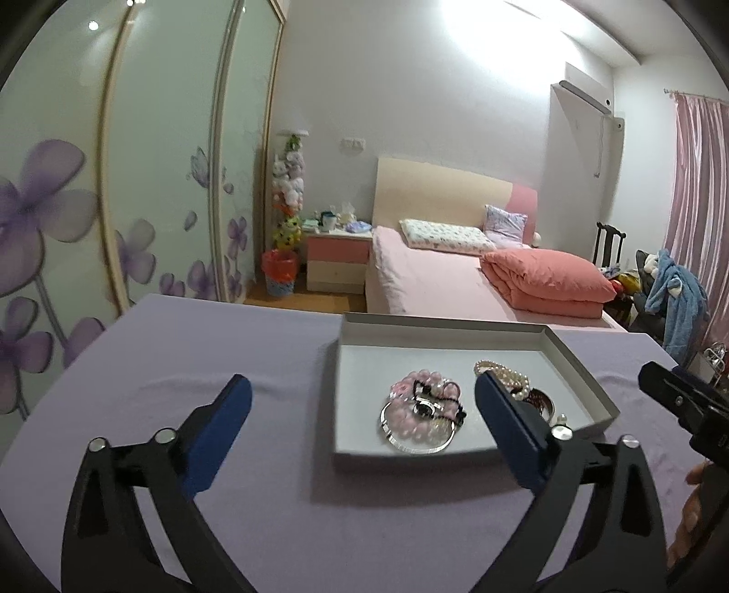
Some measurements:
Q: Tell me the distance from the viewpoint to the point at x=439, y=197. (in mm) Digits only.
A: 2053
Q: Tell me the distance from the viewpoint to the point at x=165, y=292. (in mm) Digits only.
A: 930
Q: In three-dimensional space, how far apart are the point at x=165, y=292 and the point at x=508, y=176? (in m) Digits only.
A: 2.536
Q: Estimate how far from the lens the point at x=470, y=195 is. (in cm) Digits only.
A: 204.1
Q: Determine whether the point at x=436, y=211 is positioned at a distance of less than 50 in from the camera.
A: no
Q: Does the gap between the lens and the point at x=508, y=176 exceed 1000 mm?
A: yes
